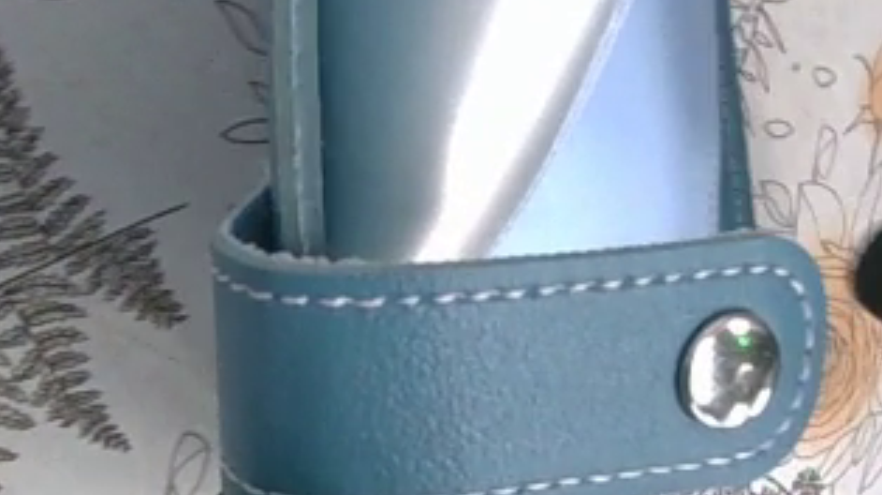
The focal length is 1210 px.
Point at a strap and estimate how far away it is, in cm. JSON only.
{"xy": [445, 392], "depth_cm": 9.0}
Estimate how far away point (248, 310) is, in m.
0.092
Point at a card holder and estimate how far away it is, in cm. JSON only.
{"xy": [521, 327], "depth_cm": 9.0}
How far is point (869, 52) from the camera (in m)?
0.237
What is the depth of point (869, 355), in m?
0.253
